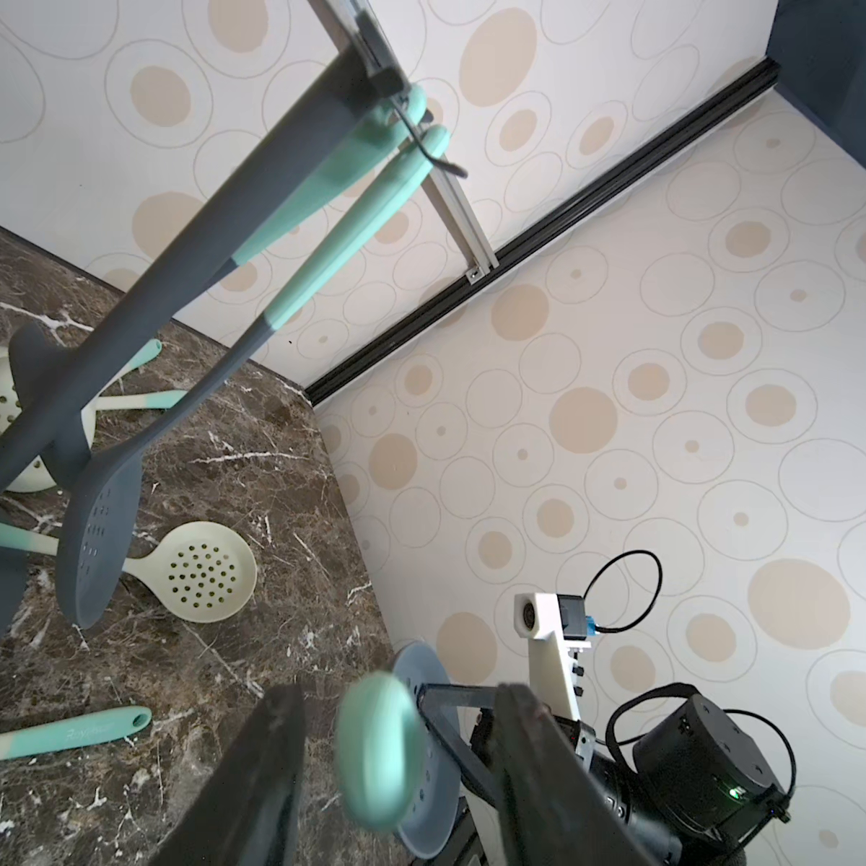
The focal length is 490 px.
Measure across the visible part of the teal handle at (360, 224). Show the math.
Physical span ≈ 9.4 cm
Edge pixels: (271, 327), (423, 153)
Span in pixels = √((423 − 271)² + (327 − 153)²) = 231 px
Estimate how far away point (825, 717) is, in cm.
59.5
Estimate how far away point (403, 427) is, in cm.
94.6
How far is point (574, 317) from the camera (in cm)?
84.3
